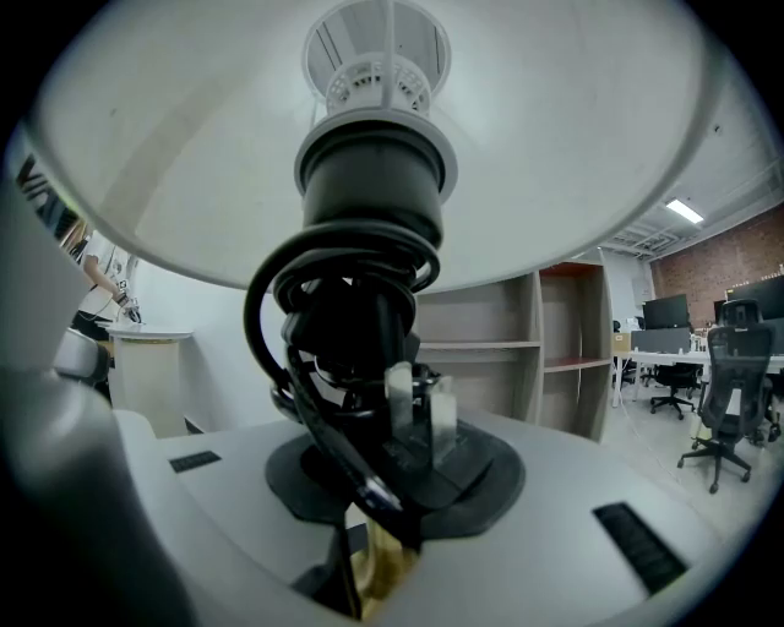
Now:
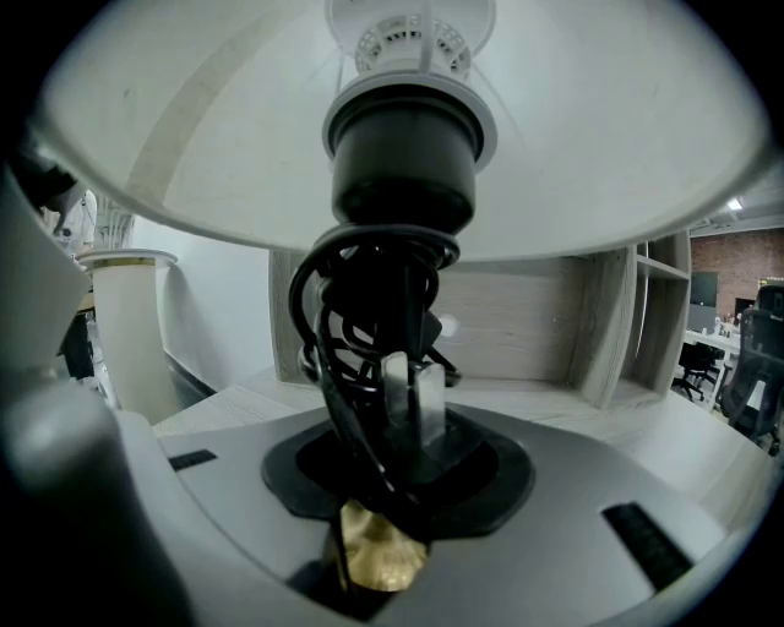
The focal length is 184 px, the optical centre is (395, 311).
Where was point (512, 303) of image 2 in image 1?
[460, 397]
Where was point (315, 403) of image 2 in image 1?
hidden
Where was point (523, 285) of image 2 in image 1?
[467, 385]
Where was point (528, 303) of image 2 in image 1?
[472, 396]
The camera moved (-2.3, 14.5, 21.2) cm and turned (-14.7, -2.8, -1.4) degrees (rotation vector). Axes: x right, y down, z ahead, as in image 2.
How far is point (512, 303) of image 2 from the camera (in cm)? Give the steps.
Same point in image 1: (460, 397)
Lens distortion: too large to triangulate
Depth by eye ≈ 34.5 cm
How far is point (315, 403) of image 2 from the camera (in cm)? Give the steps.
Same point in image 1: hidden, so can't triangulate
Depth by eye ≈ 26.5 cm
